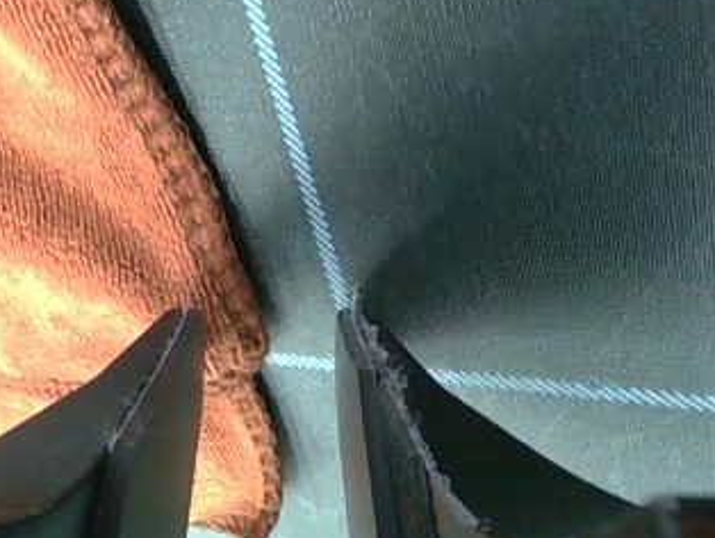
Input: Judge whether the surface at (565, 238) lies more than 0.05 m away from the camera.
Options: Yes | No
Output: Yes
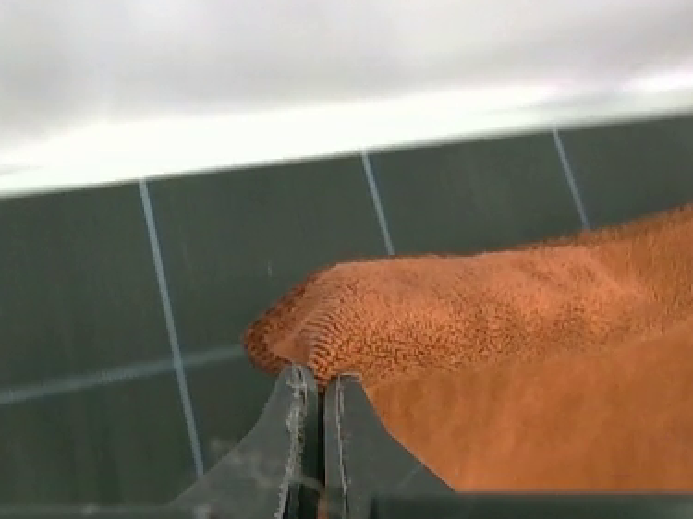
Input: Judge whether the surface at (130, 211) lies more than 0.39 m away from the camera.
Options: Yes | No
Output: No
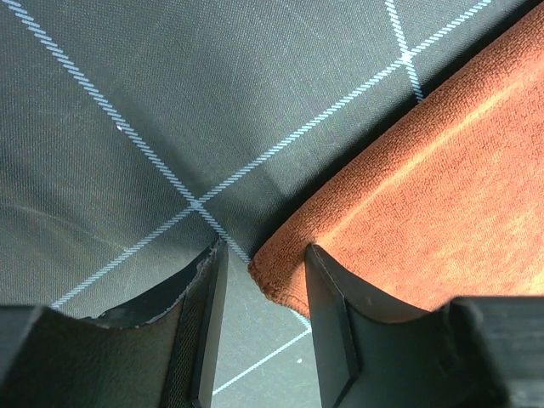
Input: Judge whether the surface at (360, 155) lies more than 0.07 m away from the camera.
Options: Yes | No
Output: Yes
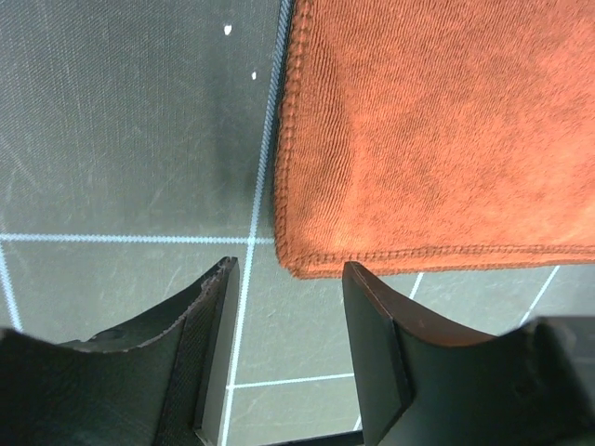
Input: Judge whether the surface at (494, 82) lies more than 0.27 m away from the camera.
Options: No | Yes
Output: No
